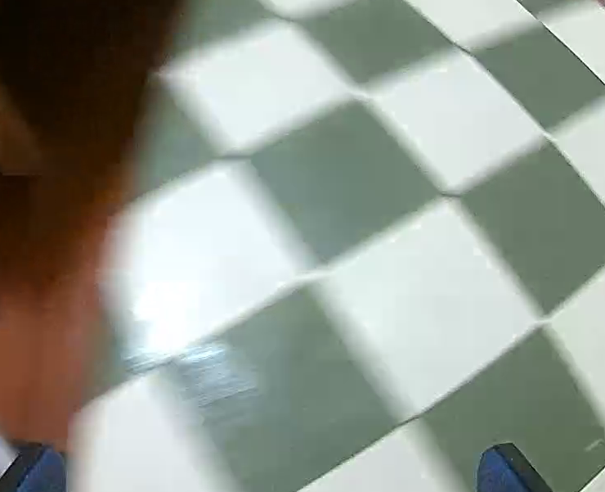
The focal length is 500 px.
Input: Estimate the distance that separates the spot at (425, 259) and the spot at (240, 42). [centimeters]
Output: 16.9
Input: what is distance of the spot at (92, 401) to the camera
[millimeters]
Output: 200
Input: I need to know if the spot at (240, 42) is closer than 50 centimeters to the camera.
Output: yes
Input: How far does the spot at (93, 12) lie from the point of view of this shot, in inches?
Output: 37.0
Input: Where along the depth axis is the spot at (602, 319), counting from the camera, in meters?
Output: 0.217
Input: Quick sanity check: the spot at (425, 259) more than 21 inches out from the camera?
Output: no
